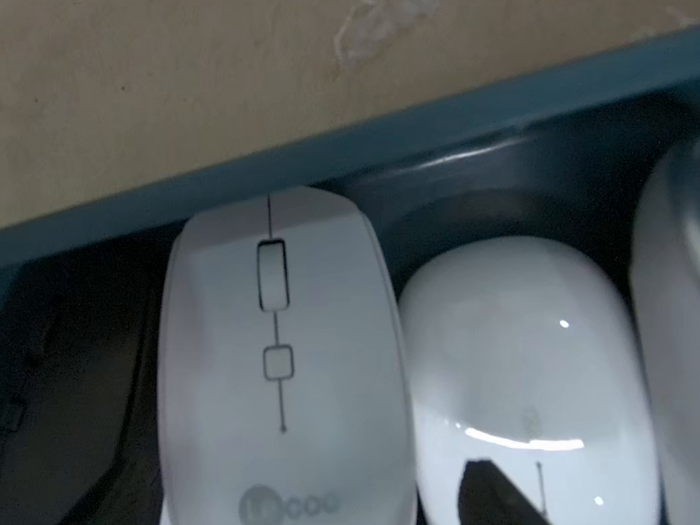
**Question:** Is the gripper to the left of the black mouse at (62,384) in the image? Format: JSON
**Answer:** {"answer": false}

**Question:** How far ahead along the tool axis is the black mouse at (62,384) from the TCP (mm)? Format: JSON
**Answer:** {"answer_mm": 19}

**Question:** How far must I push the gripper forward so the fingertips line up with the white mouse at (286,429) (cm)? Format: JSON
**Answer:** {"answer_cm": 0.6}

